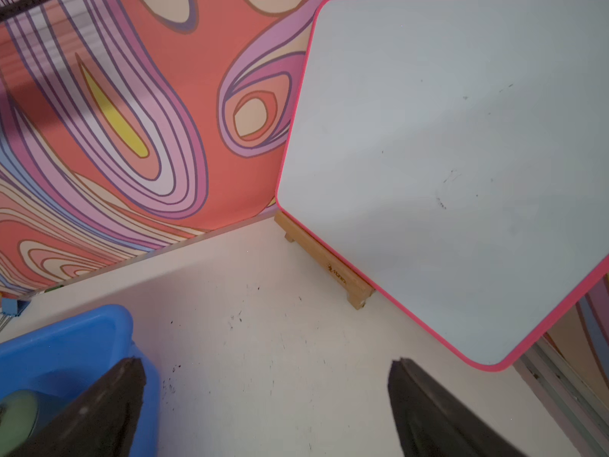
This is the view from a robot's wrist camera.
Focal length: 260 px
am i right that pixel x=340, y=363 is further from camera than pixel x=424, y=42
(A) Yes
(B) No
A
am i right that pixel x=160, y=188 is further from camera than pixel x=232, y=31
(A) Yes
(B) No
A
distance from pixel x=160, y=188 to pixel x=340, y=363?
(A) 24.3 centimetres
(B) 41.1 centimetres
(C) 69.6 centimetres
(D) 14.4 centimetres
B
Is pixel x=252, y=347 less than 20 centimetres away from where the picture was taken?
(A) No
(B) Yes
A
